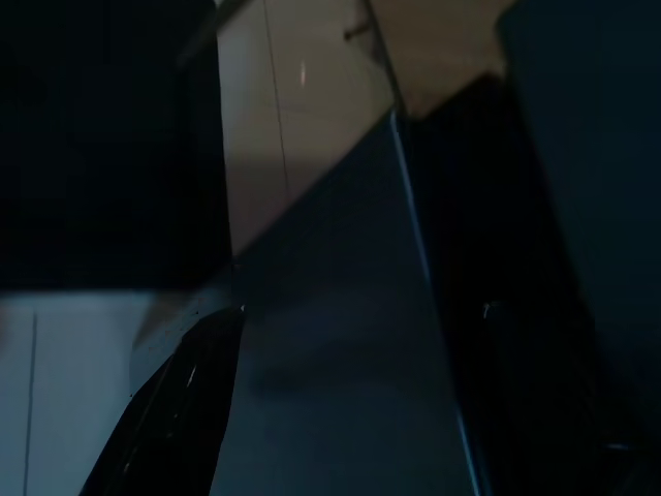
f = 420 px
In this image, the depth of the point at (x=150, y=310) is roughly 0.829m.
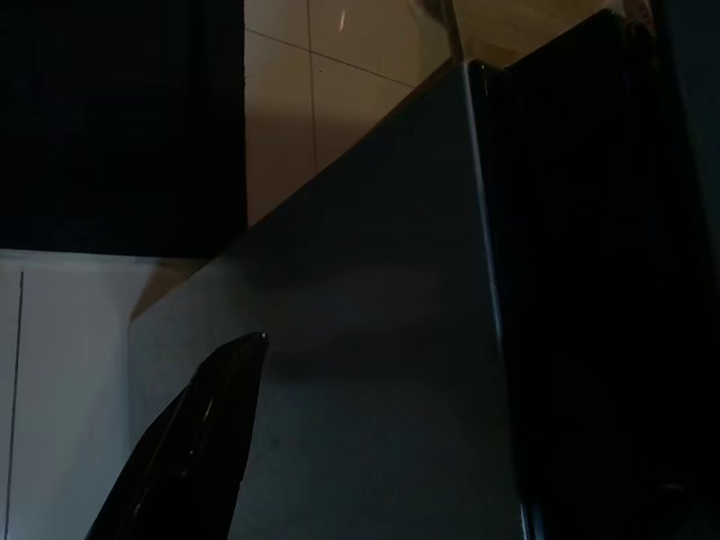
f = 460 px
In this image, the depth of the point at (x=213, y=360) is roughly 0.094m.
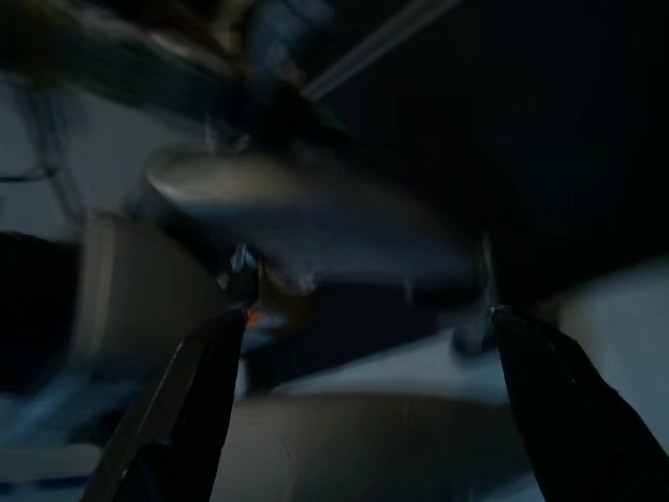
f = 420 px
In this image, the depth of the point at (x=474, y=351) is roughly 0.694m.
